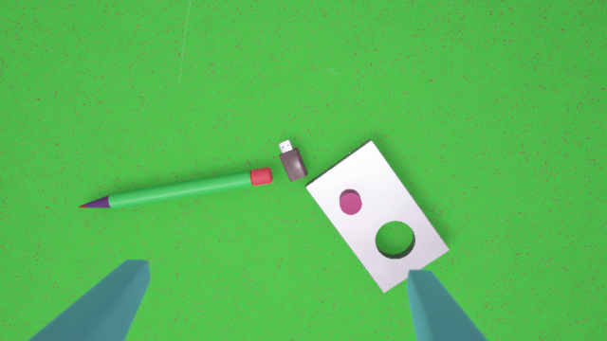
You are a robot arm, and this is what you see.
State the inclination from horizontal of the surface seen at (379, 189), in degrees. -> 0
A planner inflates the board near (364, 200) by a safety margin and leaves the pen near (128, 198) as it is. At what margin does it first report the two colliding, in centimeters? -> 2
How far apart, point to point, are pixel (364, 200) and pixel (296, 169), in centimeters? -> 5
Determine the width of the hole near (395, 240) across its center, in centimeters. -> 3
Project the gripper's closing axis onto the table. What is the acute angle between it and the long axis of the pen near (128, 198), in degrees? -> 12
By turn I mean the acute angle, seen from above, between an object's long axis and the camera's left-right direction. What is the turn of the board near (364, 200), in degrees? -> 54
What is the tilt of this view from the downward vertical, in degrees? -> 10
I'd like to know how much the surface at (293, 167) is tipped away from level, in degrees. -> 0
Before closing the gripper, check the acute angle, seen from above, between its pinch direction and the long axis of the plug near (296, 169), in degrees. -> 66
